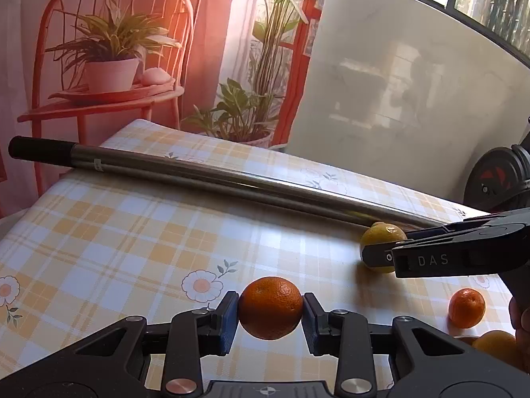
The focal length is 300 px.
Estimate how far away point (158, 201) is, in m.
0.28
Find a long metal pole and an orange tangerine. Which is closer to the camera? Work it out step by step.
Long metal pole: at (234, 182), depth ≈ 30.1 cm
Orange tangerine: at (270, 297), depth ≈ 13.5 cm
Compare the depths: 13.5 < 30.1
Closer to the camera: orange tangerine
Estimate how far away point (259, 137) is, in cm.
104.9
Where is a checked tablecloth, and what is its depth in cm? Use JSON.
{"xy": [115, 238], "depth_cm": 23.4}
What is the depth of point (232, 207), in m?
0.30
